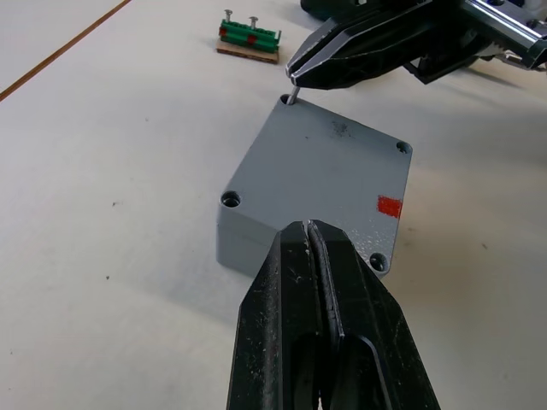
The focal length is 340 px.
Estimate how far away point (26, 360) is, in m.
0.134
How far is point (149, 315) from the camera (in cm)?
15.2
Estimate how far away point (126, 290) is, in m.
0.156
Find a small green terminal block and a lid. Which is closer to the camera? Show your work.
Small green terminal block: at (249, 39), depth ≈ 26.3 cm
Lid: at (324, 166), depth ≈ 15.2 cm
Compare the depths: 15.2 < 26.3
Closer: lid
